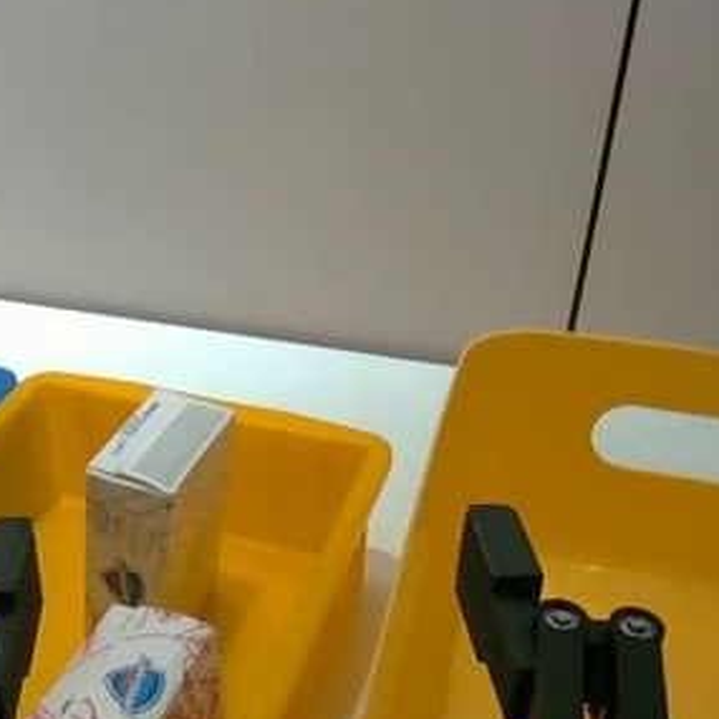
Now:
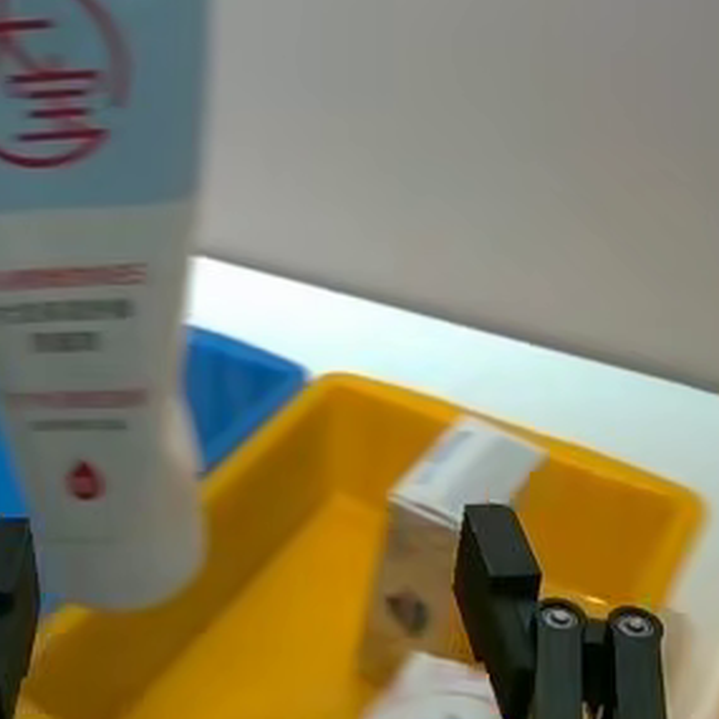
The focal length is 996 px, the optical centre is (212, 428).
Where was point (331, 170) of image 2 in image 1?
[31, 185]
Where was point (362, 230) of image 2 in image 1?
[70, 242]
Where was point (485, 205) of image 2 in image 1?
[180, 205]
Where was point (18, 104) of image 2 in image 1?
moved
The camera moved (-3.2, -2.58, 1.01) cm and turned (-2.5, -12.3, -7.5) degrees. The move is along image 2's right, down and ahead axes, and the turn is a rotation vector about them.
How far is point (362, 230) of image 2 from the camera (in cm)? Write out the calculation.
Same point in image 1: (70, 242)
Lens distortion: small
Without the rotation = (70, 242) rotated by (2.5, 12.3, 7.5) degrees = (312, 195)
Parallax in x = 312 - 362 = -50 px
Pixels from centre = 312 - 212 = 100 px
Depth = (focal length * move right - pixels from centre * move ahead) / parallax = (996 * (-3.2) - 100 * 1.01) / (-50) = (-3187.2 - 101) / (-50) = -3288.2 / (-50) = 65.8 cm
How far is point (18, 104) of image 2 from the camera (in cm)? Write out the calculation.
Same point in image 1: it moved, so can't triangulate
Estimated depth: about 18.8 cm
